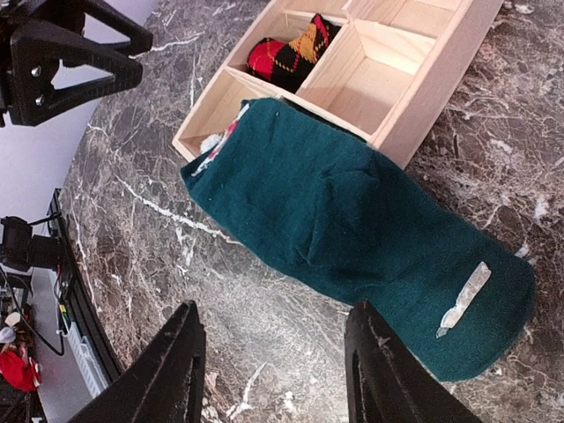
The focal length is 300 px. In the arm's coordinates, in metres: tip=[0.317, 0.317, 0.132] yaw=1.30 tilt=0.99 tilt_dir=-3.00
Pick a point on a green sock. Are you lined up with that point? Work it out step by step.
Green sock: pixel (352, 221)
Going straight down, the gripper lands at: (376, 301)
Offset right in the image ≈ 0.003 m
Offset up in the image ≈ 0.040 m
Image right, in the arm's axes = (cos(yaw), sin(yaw)) = (cos(1.30), sin(1.30)) = (0.267, 0.964)
Image up, in the arm's axes = (-sin(yaw), cos(yaw)) = (-0.964, 0.267)
Move = offset right * image right + offset up * image up = 0.003 * (0.267, 0.964) + 0.040 * (-0.964, 0.267) = (-0.038, 0.014) m
Target = tip + move = (0.317, 0.317) + (-0.038, 0.014) = (0.279, 0.331) m
Length of the move = sqrt((-0.038)^2 + 0.014^2) = 0.040 m
Lined up (within 0.02 m)? 0.040 >= 0.02, so no
